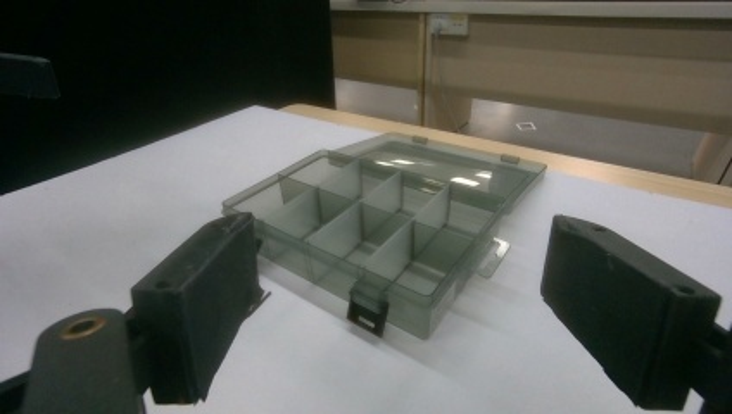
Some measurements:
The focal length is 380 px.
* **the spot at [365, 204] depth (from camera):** 0.296 meters.
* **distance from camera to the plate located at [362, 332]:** Not in the image.
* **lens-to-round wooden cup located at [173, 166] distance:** No round wooden cup in this image.
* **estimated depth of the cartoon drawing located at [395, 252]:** Not found.
